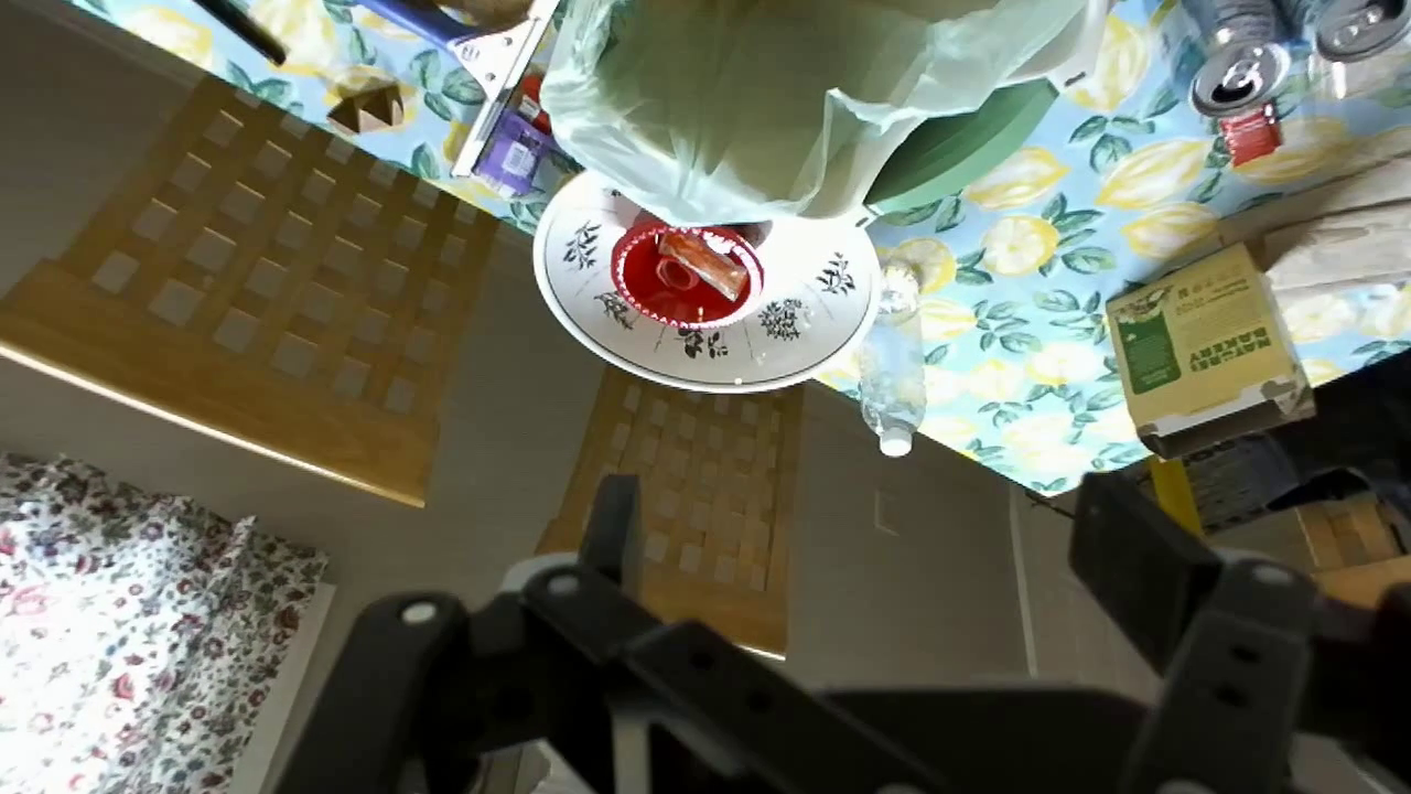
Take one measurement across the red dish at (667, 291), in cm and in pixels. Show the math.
True size: about 15.4 cm
Opposite edges: (611, 266), (763, 287)
Size in the image = sqrt((763 - 611)^2 + (287 - 266)^2) = 153 px
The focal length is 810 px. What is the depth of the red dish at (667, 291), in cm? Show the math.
Depth = focal length * true size / size in the image = 810 * 15.4 / 153 = 81.5 cm
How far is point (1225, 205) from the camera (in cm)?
72.8
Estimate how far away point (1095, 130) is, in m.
0.68
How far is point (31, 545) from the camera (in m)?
1.09
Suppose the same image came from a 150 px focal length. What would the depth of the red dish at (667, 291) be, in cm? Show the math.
Depth = focal length * true size / size in the image = 150 * 15.4 / 153 = 15.1 cm
